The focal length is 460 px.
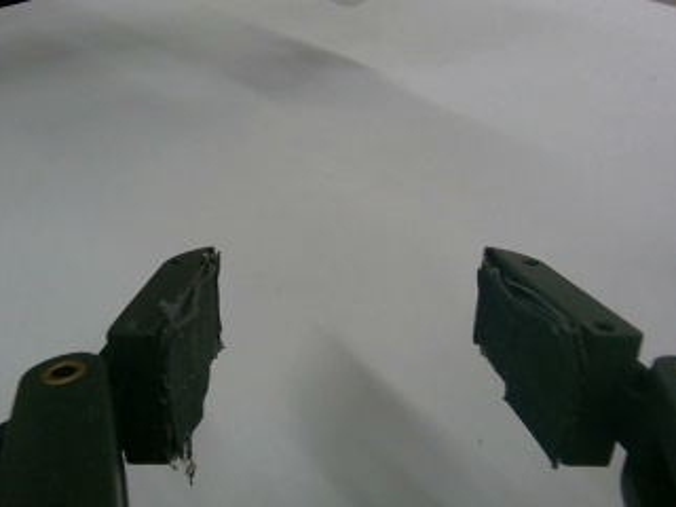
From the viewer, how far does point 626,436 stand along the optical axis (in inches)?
2.70

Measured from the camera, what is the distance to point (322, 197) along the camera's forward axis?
0.632 ft

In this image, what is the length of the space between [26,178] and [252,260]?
11.3 centimetres

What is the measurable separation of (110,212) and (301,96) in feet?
0.387

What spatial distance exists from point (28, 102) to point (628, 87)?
328 mm

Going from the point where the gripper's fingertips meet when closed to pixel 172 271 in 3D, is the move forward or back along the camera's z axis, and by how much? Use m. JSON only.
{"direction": "back", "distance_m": 0.027}

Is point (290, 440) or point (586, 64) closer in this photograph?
point (290, 440)

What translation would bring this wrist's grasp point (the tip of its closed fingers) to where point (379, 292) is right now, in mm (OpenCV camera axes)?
(12, 7, 49)

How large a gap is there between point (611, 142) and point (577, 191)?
0.048 meters

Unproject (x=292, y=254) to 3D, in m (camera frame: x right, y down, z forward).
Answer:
(-0.017, 0.000, 0.171)

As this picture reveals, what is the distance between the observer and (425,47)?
29.0cm

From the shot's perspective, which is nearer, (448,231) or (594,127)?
(448,231)

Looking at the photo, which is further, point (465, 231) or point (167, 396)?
point (465, 231)

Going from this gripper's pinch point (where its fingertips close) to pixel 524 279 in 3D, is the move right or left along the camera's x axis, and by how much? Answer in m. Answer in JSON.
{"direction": "right", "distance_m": 0.031}

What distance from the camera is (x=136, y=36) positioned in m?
0.285

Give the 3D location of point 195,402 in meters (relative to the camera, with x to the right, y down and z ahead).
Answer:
(-0.024, 0.025, 0.076)

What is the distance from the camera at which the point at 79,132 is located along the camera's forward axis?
21.5cm

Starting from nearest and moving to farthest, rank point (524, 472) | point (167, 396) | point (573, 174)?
point (167, 396), point (524, 472), point (573, 174)

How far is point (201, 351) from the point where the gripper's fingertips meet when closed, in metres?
0.043

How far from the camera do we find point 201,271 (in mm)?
86

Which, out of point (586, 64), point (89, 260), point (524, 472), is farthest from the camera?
point (586, 64)

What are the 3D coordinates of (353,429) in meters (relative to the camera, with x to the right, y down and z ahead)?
(0.004, 0.049, 0.129)

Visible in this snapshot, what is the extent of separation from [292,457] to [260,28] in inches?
10.76

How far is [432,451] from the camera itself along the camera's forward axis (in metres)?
0.127

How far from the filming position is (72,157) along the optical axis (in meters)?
0.202

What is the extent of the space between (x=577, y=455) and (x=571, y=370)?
14 mm

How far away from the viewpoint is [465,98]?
251 mm
